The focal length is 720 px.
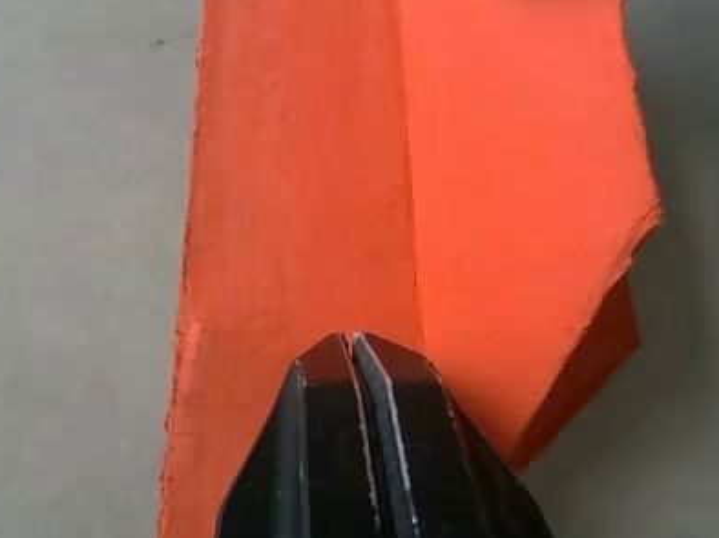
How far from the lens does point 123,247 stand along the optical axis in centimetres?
11.4

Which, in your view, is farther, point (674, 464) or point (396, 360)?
point (674, 464)

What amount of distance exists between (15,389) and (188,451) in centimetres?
2.9

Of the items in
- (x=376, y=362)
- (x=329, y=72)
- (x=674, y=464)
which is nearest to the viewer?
(x=376, y=362)

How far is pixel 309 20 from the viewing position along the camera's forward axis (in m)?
0.134

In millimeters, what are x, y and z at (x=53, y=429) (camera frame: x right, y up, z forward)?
(-44, -23, 99)

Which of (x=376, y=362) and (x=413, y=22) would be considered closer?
(x=376, y=362)

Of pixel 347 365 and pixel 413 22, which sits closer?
pixel 347 365

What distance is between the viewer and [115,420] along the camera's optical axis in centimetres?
10.1

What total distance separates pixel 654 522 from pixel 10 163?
115 mm

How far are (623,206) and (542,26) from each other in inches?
1.37

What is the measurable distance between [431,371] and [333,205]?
0.044 metres

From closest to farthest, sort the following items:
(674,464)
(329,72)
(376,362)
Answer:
1. (376,362)
2. (674,464)
3. (329,72)

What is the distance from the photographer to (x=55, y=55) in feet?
0.429

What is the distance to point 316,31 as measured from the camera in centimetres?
13.3

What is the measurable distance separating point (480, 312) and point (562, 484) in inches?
1.05

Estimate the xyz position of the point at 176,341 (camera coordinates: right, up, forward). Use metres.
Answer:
(-0.028, -0.011, 0.107)

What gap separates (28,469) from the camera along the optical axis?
96 millimetres

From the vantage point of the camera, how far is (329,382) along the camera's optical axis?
0.256 feet

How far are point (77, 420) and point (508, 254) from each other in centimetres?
6.5

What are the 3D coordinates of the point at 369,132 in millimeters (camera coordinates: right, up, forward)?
(1, 23, 124)

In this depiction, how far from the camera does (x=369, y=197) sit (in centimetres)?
11.8

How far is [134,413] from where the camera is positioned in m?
0.101
